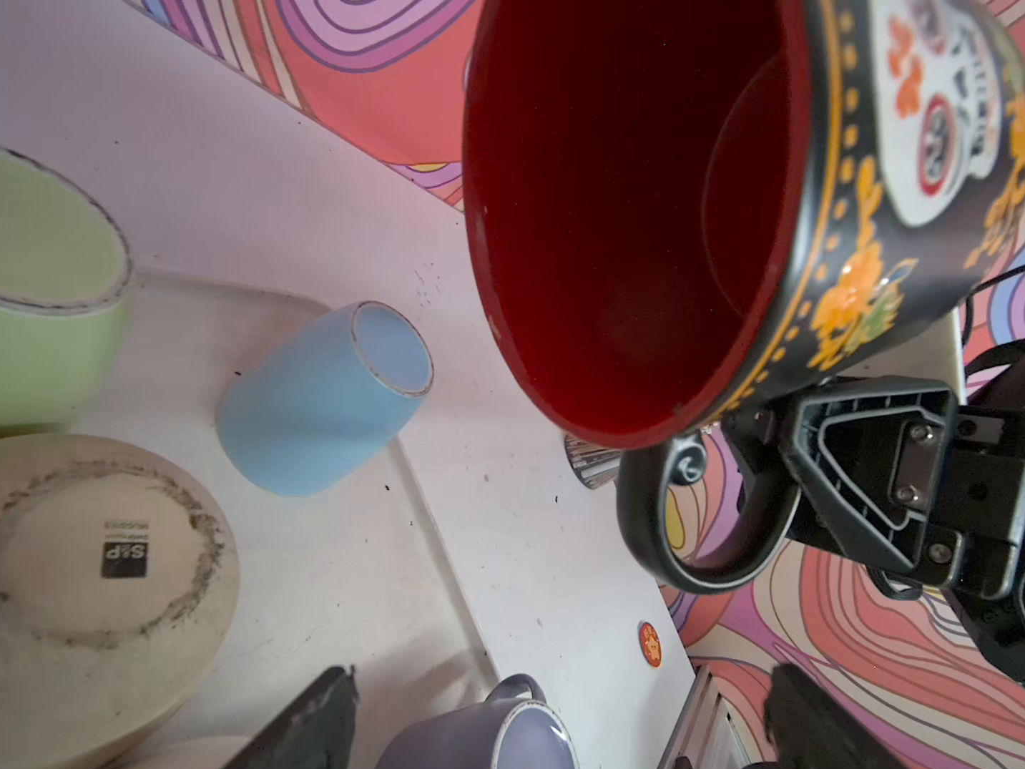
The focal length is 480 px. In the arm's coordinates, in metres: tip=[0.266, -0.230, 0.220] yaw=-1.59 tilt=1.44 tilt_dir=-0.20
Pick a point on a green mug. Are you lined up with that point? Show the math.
Green mug: at (1, 266)
Where the gripper would land, going straight down: below the picture
Gap right in the picture: about -0.128 m
Gap up in the picture: about 0.093 m
Picture right, in the arm's axes = (cos(yaw), sin(yaw)) = (cos(-1.59), sin(-1.59)) = (-0.019, -1.000)
Picture up, in the arm's axes = (-sin(yaw), cos(yaw)) = (1.000, -0.019)
Move = gap right * picture right + gap up * picture up = -0.128 * (-0.019, -1.000) + 0.093 * (1.000, -0.019) = (0.095, 0.126) m
New position = tip + move = (0.266, -0.230) + (0.095, 0.126) = (0.361, -0.104) m
Distance to move = sqrt(0.095^2 + 0.126^2) = 0.158 m
Lined up (within 0.02 m)? 0.158 >= 0.02, so no
